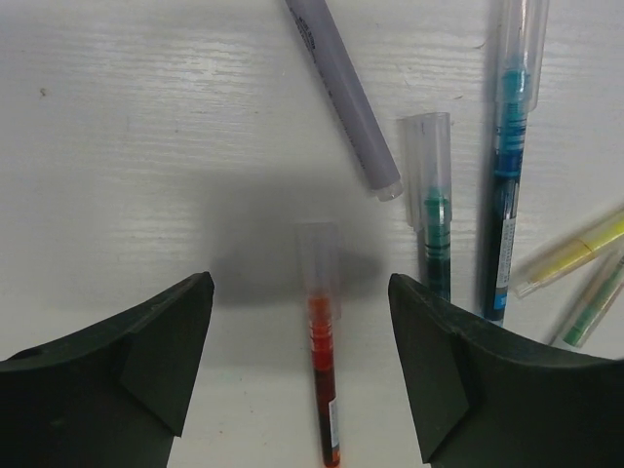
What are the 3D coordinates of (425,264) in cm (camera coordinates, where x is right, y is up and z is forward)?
(4.6, -1.0, 15.7)

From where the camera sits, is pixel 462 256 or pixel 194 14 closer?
pixel 194 14

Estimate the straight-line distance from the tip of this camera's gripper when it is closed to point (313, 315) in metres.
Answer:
0.021

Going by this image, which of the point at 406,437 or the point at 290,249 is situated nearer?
the point at 290,249

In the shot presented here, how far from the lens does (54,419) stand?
0.061 meters

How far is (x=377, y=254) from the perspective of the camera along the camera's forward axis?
0.508 ft

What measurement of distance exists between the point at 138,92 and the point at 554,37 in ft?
0.462

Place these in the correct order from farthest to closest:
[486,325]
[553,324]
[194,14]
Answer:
1. [553,324]
2. [194,14]
3. [486,325]

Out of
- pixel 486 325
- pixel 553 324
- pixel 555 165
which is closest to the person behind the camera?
pixel 486 325

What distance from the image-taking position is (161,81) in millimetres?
127

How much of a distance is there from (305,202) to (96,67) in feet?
0.274

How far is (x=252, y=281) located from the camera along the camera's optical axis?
157mm

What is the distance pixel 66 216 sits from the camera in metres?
0.144

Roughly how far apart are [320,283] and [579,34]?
126mm

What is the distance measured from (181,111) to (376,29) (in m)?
0.071

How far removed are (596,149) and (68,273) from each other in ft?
0.691

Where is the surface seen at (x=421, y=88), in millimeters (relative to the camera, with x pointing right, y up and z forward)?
(37, 52, 131)

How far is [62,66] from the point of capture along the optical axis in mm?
124

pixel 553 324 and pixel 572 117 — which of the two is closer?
pixel 572 117

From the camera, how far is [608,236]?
153 mm

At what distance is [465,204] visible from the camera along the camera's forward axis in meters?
0.147

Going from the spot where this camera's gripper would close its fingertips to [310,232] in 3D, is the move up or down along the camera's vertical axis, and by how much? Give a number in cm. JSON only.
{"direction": "up", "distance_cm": 1.9}

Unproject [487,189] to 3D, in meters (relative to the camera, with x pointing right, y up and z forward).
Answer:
(0.066, 0.019, 0.145)

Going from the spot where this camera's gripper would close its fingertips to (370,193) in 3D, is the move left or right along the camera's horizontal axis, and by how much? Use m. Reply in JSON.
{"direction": "right", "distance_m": 0.027}

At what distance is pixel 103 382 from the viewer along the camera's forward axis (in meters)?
0.075

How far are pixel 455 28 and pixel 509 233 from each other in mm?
77

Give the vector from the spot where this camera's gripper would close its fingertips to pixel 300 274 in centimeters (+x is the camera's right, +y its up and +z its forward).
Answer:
(0.0, 0.2, 0.7)
